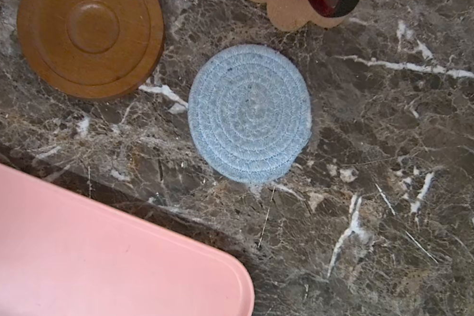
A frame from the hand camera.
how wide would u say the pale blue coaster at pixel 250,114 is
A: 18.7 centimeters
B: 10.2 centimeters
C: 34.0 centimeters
B
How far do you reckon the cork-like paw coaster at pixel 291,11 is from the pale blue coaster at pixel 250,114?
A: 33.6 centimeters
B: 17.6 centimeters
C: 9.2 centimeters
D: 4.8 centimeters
C
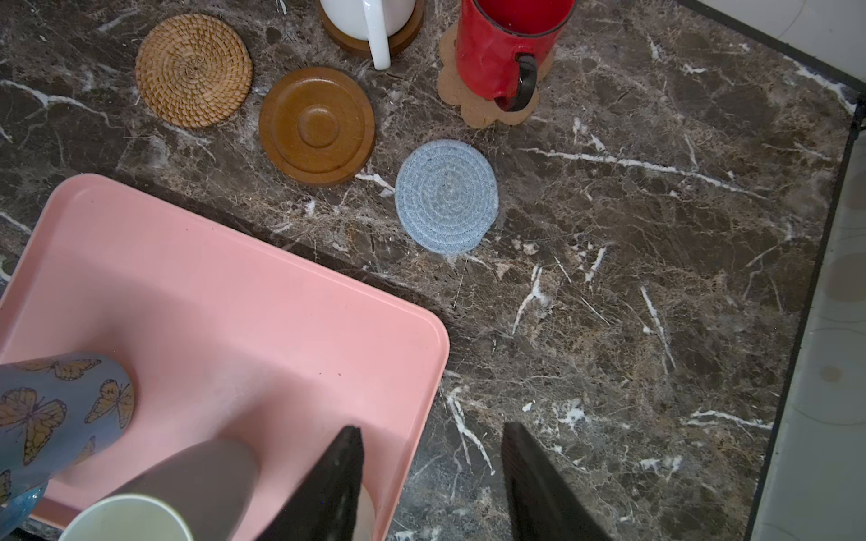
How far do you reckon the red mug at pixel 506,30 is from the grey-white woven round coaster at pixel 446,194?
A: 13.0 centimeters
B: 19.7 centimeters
A
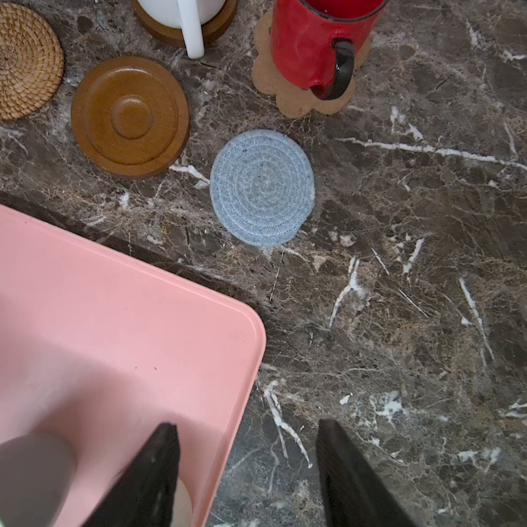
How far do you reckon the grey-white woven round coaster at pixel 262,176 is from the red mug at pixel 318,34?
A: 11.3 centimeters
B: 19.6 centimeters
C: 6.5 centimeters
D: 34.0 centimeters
A
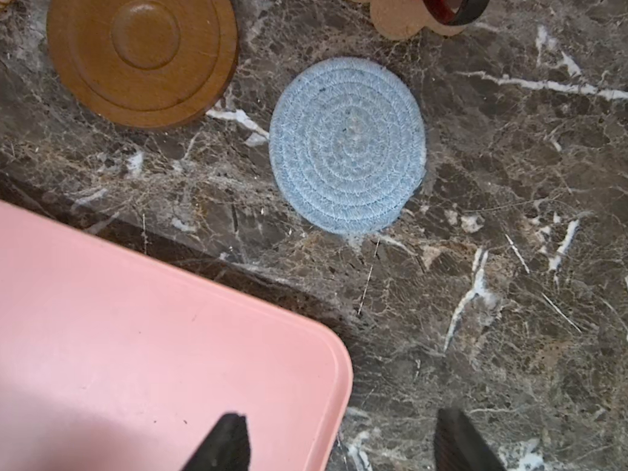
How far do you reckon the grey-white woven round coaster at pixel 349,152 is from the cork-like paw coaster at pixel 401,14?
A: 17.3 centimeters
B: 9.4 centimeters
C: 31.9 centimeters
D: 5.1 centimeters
B
